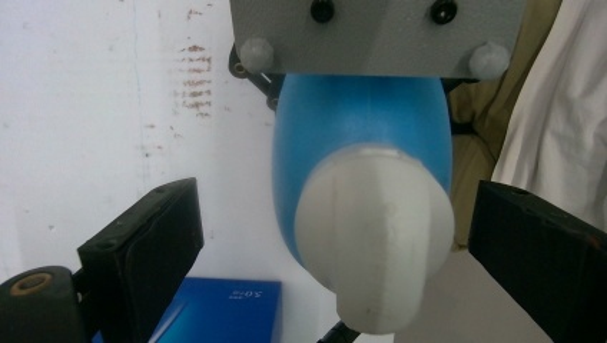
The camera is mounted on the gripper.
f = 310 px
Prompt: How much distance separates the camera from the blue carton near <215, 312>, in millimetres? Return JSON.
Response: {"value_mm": 308}

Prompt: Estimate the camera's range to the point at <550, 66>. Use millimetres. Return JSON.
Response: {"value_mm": 381}

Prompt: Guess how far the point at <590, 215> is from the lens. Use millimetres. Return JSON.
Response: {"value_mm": 366}

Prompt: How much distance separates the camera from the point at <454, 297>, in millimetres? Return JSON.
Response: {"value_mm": 1092}

